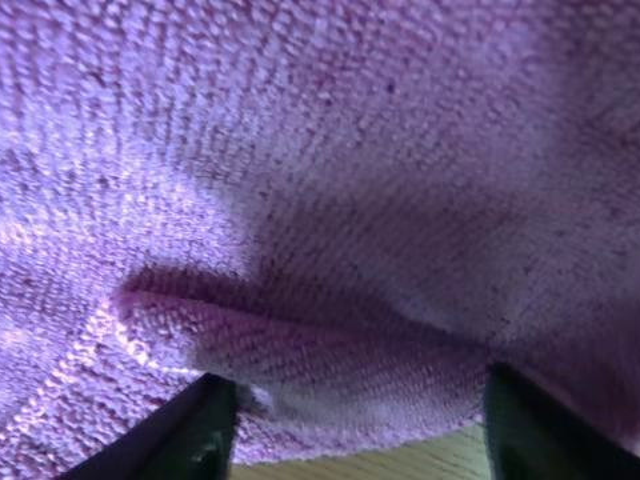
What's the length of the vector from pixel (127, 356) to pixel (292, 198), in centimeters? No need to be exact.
~5 cm.
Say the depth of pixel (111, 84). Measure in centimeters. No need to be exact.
~6 cm.
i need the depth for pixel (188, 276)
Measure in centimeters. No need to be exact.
~8 cm.
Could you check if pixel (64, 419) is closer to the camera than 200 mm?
Yes.
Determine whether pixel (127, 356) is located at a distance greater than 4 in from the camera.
No.
